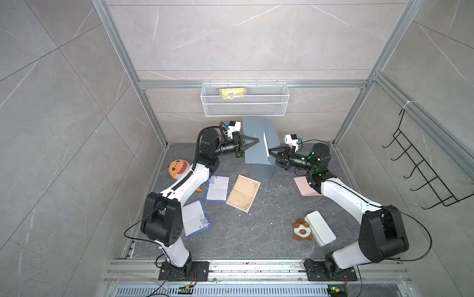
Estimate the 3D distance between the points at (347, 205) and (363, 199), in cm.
4.5
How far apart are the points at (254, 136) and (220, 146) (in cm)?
14.8
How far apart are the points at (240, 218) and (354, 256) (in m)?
0.49
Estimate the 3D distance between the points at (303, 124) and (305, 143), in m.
0.43
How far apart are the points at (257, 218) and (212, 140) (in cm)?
49.2
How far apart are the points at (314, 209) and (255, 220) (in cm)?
31.3
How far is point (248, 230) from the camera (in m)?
0.87
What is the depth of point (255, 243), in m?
0.83
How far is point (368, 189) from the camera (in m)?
0.97
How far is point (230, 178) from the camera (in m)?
1.05
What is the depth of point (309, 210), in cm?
94.2
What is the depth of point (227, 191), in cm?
99.2
